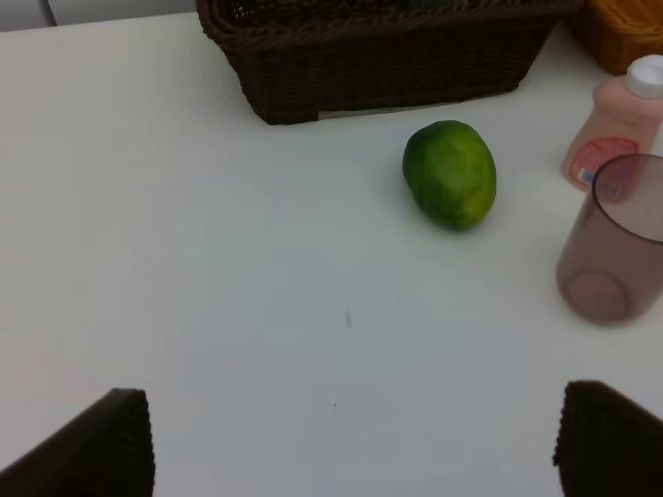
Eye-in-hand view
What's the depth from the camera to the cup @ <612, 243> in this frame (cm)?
36.4 centimeters
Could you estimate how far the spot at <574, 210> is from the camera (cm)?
48.7 centimeters
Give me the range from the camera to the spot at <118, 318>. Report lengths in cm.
41.7 centimeters
